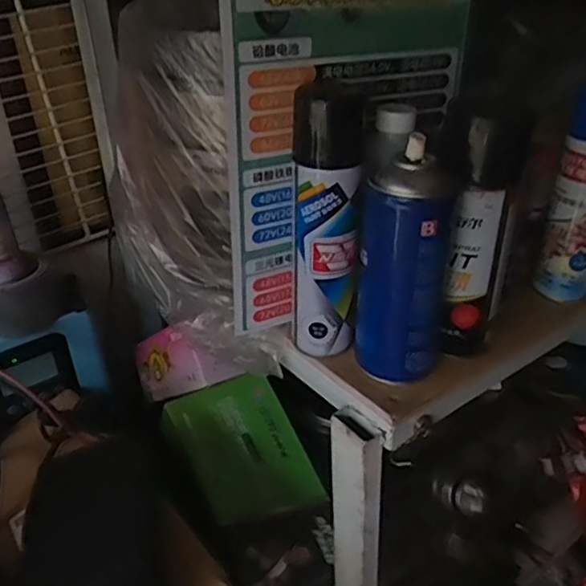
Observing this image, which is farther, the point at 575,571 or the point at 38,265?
the point at 575,571

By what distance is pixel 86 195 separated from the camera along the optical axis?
2.511 feet

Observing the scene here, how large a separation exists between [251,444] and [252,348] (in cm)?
15.1

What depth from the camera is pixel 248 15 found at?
409 millimetres

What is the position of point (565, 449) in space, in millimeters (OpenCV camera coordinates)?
(348, 199, 787)

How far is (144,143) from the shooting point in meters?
0.530

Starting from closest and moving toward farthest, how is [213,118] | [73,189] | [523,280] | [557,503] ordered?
1. [213,118]
2. [523,280]
3. [73,189]
4. [557,503]

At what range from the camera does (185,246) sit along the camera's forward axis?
1.780ft

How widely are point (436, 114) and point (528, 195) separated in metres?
0.130

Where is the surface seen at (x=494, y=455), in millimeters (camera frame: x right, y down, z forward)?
(249, 201, 763)

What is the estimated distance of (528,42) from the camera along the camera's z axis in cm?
56.3

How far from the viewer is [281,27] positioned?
426 millimetres

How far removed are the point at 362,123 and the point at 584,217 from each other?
24.4 cm

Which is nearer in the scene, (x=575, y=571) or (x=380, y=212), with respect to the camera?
(x=380, y=212)

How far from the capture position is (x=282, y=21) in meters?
0.426

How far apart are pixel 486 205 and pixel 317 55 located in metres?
0.164

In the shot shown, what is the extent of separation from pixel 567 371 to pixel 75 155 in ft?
2.579

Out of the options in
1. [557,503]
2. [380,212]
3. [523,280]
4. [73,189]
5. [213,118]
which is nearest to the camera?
[380,212]

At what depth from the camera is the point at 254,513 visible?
61.5 cm

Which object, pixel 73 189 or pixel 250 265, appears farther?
pixel 73 189

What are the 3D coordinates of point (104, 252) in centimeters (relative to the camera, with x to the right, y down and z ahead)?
(-24.7, -5.3, 81.0)

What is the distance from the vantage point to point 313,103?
1.384ft

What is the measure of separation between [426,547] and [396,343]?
1.099 feet
